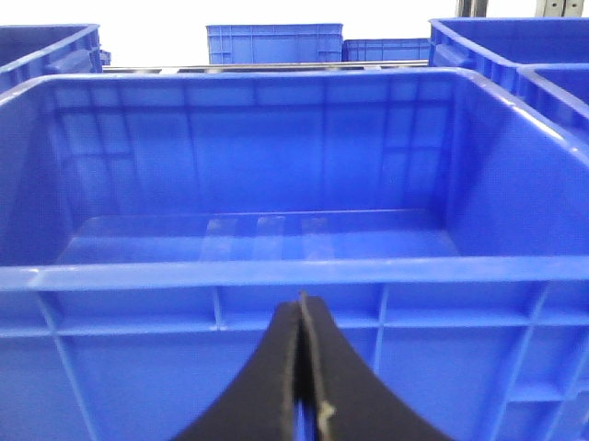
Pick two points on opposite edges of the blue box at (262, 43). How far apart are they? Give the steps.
Real size ≈ 39.6 cm
Opposite edges: (208, 44), (342, 43)
Apparent size = √((342 - 208)² + (44 - 43)²) = 134 px
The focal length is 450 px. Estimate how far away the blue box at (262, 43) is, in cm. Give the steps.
Distance = focal length · real size / apparent size = 450 · 39.6 / 134 = 133.0 cm
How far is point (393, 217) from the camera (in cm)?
51.2
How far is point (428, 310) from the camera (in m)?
0.19
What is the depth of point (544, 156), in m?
0.31
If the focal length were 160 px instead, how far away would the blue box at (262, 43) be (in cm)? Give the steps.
Distance = focal length · real size / apparent size = 160 · 39.6 / 134 = 47.3 cm
